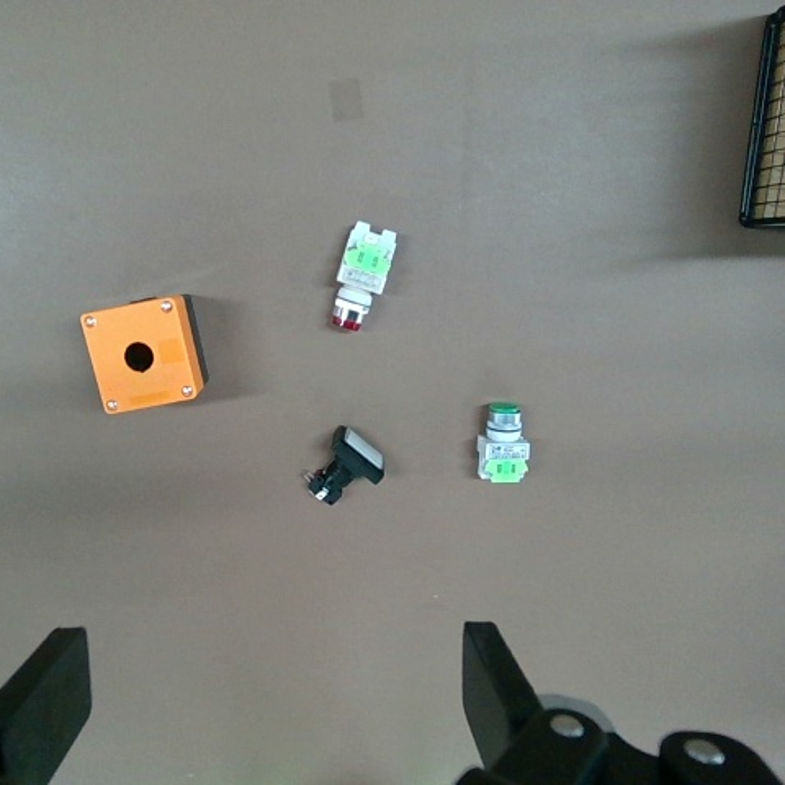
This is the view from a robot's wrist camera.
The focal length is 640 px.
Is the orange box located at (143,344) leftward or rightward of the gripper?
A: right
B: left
B
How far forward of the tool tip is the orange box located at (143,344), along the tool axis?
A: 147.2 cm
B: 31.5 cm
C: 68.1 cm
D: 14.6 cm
B
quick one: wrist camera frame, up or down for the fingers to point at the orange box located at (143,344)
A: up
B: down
A
